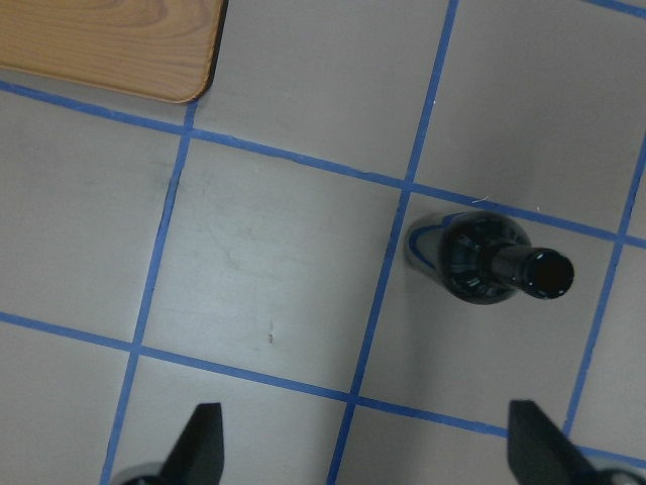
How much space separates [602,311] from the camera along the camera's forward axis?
51.4 cm

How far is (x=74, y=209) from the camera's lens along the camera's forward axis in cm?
49.5

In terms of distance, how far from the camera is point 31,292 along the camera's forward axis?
499mm

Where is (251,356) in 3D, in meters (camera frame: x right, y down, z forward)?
(-0.082, 0.124, 0.507)

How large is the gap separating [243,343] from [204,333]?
4.4 cm

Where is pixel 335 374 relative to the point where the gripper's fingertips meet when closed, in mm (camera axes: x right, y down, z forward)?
(-3, 87, 350)

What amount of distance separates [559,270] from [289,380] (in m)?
0.332

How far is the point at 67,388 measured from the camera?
0.505 m

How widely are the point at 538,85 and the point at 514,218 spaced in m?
0.145

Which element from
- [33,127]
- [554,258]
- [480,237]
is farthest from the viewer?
[33,127]

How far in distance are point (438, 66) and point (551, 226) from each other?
0.212 meters

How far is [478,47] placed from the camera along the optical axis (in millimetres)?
495

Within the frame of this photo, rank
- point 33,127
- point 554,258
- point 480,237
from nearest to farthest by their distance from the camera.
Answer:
point 554,258 → point 480,237 → point 33,127

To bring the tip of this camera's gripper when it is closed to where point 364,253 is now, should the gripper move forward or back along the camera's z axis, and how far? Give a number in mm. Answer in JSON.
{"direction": "forward", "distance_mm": 344}

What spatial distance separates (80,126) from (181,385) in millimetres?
295

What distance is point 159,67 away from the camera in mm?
487

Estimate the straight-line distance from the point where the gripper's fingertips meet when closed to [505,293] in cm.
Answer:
22.2

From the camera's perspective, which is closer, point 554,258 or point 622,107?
point 554,258

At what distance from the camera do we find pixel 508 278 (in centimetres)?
28.9

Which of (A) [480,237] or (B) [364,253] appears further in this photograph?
(B) [364,253]

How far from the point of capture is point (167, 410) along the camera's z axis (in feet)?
1.668

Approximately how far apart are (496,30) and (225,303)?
41.0 cm

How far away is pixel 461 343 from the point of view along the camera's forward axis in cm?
51.2

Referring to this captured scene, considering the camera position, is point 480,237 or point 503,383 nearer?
point 480,237

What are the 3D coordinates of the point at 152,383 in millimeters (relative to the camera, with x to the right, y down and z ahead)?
(-189, 154, 507)

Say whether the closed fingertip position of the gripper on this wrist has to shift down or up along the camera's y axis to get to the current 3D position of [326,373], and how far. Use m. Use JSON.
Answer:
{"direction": "down", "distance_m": 0.085}

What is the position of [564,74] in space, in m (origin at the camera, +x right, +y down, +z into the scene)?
(0.254, -0.179, 0.499)
